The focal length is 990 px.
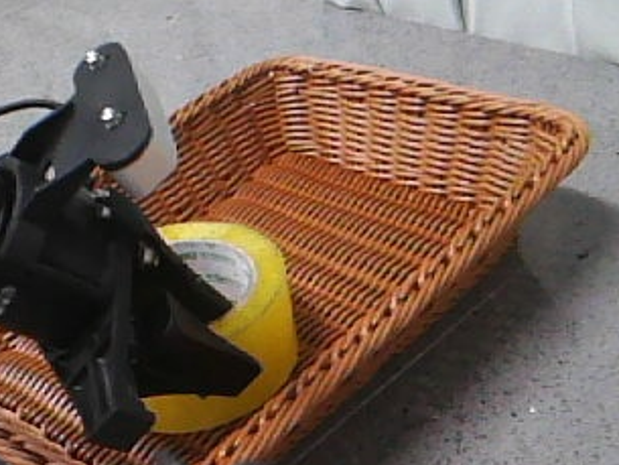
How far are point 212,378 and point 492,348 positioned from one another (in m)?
0.156

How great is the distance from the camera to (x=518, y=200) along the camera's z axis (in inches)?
19.40

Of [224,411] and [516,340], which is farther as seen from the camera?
[516,340]

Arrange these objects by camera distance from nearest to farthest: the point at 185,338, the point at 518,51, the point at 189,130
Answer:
the point at 185,338 → the point at 189,130 → the point at 518,51

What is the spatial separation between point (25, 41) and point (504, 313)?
58.6 centimetres

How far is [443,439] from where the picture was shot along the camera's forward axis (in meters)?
0.463

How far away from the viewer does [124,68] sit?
14.21 inches

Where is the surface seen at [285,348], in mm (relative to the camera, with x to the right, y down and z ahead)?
(-11, 54, 467)

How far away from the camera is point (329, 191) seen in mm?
623

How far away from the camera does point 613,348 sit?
1.642ft

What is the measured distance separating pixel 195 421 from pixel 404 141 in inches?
9.31

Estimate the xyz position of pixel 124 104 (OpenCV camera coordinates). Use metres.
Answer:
(-0.065, -0.046, 0.349)

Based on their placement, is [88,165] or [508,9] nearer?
[88,165]

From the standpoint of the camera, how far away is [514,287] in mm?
545

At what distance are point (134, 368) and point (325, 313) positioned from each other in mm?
148

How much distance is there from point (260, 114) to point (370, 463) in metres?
0.281

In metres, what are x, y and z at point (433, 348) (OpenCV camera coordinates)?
(0.062, 0.059, 0.513)

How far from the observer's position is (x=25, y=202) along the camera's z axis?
35.3cm

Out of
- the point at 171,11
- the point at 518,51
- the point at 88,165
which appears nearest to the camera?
the point at 88,165

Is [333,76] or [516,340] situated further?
[333,76]

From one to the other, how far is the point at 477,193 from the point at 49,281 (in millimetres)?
299

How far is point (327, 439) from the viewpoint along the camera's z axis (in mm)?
469

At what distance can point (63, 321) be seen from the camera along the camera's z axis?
37.8cm
